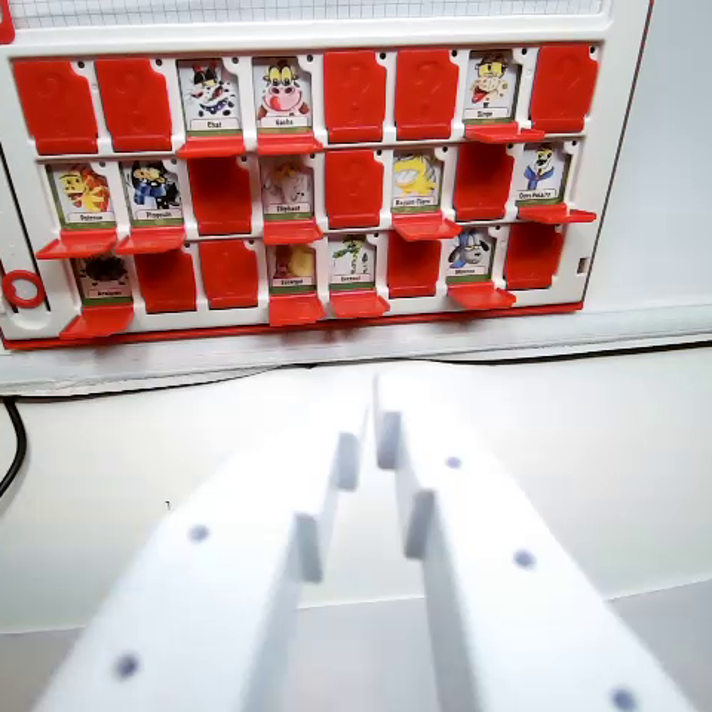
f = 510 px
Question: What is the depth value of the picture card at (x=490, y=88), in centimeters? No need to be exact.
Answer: 24

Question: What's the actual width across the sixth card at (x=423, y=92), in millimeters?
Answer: 27

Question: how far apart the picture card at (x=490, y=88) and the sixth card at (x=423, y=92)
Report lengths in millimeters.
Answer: 34

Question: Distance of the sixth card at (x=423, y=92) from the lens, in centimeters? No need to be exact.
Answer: 23

